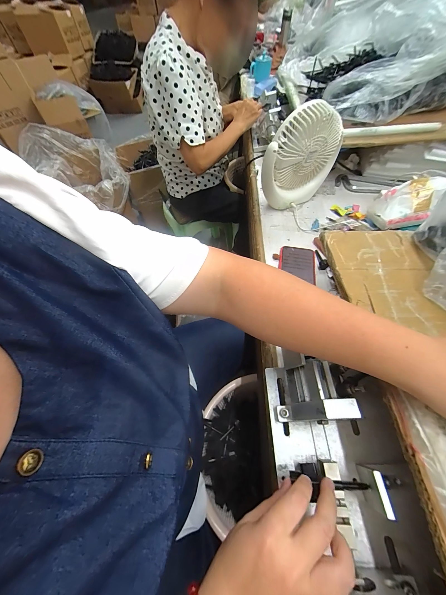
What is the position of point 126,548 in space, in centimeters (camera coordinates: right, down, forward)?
(-7.2, 18.7, 16.0)

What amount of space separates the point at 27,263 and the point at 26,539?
0.558ft

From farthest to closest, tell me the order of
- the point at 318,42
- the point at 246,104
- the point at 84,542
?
the point at 318,42, the point at 246,104, the point at 84,542

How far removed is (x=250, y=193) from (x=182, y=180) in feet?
1.15

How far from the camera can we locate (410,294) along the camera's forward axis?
29.2 cm

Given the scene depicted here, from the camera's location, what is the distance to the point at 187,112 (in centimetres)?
61.4

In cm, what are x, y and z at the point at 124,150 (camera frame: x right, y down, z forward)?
(-62.2, -92.3, 135.2)

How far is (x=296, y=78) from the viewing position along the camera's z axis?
2.590 feet

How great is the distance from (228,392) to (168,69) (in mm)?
839

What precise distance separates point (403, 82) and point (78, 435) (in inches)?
36.02

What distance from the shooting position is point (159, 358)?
9.59 inches

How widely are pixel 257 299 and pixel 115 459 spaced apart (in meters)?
0.19

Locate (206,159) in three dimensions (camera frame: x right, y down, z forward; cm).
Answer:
(-5.2, -43.9, 68.4)

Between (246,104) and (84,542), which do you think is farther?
(246,104)

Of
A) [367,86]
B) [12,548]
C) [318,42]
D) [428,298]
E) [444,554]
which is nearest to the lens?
[12,548]

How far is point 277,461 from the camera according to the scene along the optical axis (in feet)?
0.94

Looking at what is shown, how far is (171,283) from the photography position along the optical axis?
8.78 inches

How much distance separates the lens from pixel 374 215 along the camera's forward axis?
0.51m

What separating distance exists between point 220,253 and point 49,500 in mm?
254

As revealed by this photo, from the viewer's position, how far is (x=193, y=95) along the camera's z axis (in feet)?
2.01

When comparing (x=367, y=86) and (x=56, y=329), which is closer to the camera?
(x=56, y=329)

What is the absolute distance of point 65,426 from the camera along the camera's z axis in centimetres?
16.6

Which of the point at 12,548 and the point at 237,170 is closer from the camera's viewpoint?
the point at 12,548
